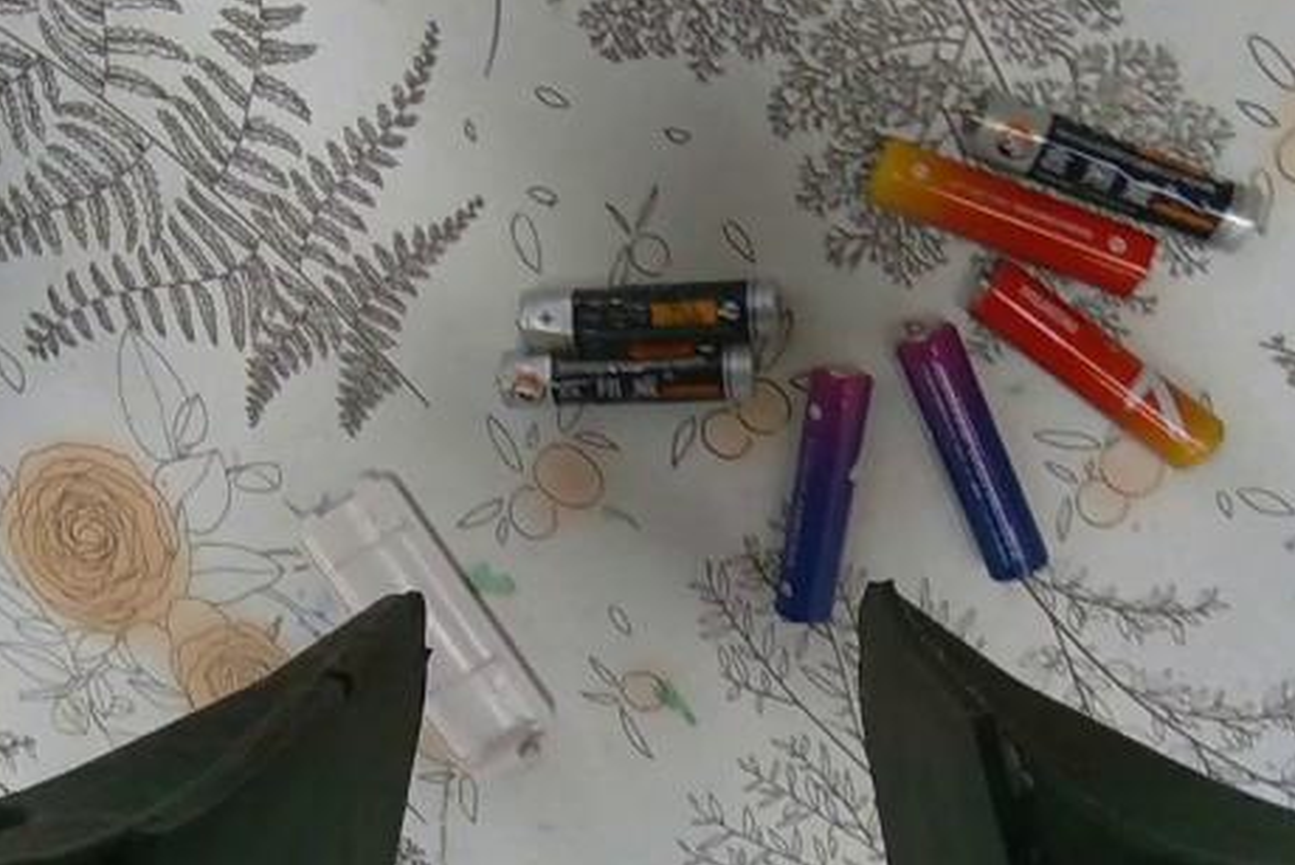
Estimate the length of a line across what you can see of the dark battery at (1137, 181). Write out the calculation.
Real size ≈ 4.4 cm
Edges: (970, 120), (1261, 227)
Size in the image = √((1261 − 970)² + (227 − 120)²) = 310 px
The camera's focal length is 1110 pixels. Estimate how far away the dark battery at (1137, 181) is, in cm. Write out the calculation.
Depth = focal length × real size ÷ size in the image = 1110 × 4.4 ÷ 310 = 15.8 cm
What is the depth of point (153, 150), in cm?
19.2
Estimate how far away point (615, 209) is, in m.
0.182
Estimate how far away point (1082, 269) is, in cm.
16.4
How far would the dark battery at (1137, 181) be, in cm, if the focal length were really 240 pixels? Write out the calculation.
Depth = focal length × real size ÷ size in the image = 240 × 4.4 ÷ 310 = 3.4 cm
